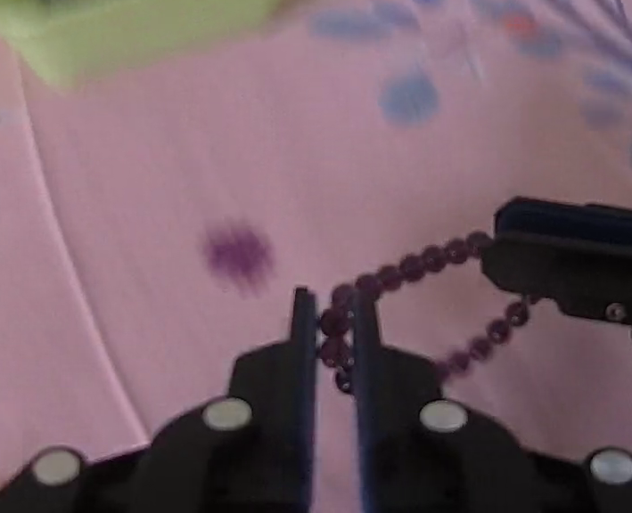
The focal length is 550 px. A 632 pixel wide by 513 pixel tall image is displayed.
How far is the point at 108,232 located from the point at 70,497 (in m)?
0.15

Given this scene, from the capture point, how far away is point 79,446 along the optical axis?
0.516ft

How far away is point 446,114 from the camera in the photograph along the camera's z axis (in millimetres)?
248

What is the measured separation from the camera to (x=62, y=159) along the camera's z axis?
0.720 ft

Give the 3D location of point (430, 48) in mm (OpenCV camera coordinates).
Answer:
(62, -112, 278)

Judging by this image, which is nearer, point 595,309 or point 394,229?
point 595,309

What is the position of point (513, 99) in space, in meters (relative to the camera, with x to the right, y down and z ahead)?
(0.101, -0.078, 0.259)

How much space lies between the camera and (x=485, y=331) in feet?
0.62

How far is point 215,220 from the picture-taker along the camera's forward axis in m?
0.21

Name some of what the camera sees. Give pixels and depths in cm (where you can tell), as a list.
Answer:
- bead strand [416,264]
- pink floral bedsheet [144,198]: 21.2 cm

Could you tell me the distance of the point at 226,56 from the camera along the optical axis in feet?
0.87

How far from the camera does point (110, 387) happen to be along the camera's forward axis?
0.555 feet

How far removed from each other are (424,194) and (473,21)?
145 mm

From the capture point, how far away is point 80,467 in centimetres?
7.0

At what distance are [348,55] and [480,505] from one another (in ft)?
0.81

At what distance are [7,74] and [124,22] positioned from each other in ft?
0.28

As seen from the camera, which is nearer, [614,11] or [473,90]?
[473,90]

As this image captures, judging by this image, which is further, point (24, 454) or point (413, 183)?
point (413, 183)
